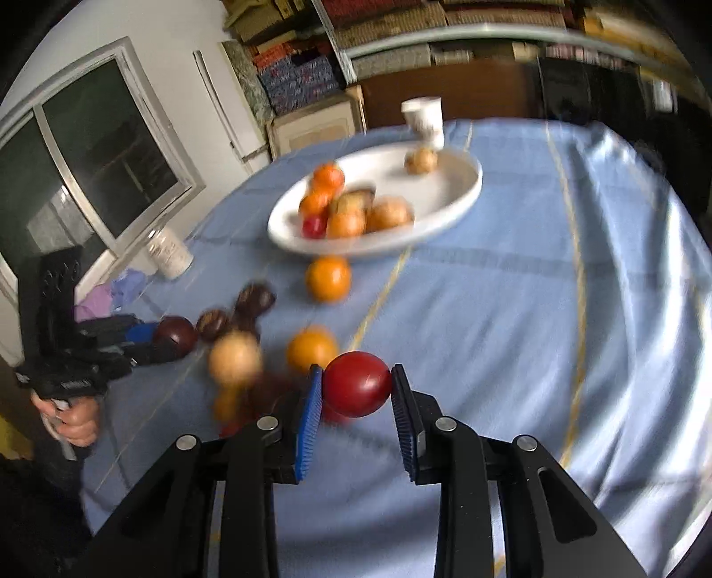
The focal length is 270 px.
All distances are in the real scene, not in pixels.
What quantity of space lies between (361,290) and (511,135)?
43.6 centimetres

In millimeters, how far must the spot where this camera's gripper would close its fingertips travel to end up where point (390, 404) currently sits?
45

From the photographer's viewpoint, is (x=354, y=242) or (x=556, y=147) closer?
(x=354, y=242)

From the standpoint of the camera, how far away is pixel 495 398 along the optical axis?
0.457 feet

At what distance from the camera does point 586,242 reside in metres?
0.181

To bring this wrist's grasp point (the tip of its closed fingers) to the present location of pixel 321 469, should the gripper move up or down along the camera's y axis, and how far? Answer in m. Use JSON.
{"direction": "down", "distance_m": 0.064}

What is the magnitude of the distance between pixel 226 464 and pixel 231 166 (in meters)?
1.670

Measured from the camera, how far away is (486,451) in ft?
0.224

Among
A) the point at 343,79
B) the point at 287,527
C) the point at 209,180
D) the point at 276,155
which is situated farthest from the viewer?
the point at 276,155

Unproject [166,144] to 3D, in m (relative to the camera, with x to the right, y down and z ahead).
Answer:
(-1.019, -0.847, 1.005)

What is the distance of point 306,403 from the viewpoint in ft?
0.296

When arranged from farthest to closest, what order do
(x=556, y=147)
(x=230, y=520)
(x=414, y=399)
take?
1. (x=556, y=147)
2. (x=414, y=399)
3. (x=230, y=520)

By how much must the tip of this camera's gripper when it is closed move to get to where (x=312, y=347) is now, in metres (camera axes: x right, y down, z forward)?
(-0.030, -0.009, 0.040)

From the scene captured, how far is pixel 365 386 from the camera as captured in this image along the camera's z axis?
110mm

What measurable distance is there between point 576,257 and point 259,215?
18.03 inches

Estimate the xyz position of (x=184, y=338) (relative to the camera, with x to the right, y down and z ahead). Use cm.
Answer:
(-13.4, 2.7, 18.0)

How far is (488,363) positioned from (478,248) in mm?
112

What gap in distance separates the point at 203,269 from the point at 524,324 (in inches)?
16.52

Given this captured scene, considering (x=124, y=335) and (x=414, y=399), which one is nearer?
(x=414, y=399)

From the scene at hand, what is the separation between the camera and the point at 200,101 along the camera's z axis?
1.008 metres

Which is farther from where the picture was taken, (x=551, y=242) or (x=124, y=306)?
(x=124, y=306)

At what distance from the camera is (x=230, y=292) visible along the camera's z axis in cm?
30.3

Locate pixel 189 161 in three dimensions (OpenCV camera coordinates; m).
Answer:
(-0.903, -0.761, 1.120)

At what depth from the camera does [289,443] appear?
0.072m

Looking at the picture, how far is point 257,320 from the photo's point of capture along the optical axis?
25.2 centimetres

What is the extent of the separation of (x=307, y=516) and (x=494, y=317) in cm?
17.7

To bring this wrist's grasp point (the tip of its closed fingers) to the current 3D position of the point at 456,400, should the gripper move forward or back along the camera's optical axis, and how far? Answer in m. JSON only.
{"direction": "forward", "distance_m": 0.019}
